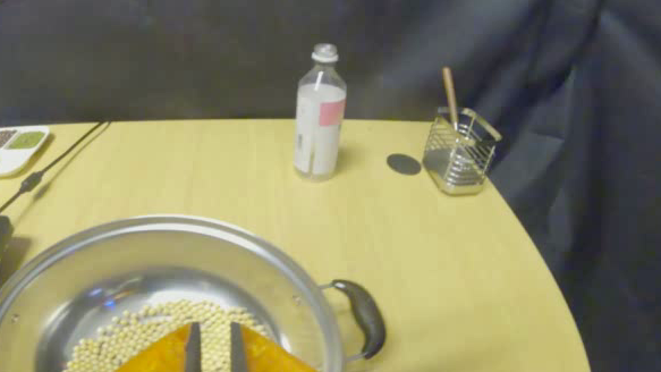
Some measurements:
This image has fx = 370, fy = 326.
what depth is the bottle at (x=320, y=118) at
Reply in plain English.
Answer: It's about 441 mm away.
Along the viewing direction, how far away is the stick at (x=450, y=96)? Reply in plain English.
Answer: The depth is 519 mm.
Tell me how much more distant pixel (x=154, y=286) is than pixel (x=193, y=349). Reply in plain English.
Answer: Pixel (x=154, y=286) sits 194 mm further back.
By how much does the camera's distance to pixel (x=321, y=79) exceed its distance to the wide steel pot at (x=129, y=272)? Reply in plain English.
Answer: That's about 134 mm.
Please report the distance between the lens and pixel (x=517, y=221). Reply in plain English.
Answer: Roughly 486 mm.
Using depth, how far is the wide steel pot at (x=129, y=272) from the bottle at (x=320, y=118)? Reply in plain English.
Answer: Estimated: 295 mm.
How far away does pixel (x=52, y=212) sit from the point where this was shot? Reply in plain English.
Answer: About 370 mm.
Please determine how far apart pixel (x=193, y=349) and the stick at (x=450, y=96) are. Reply in plain English.
Answer: roughly 518 mm
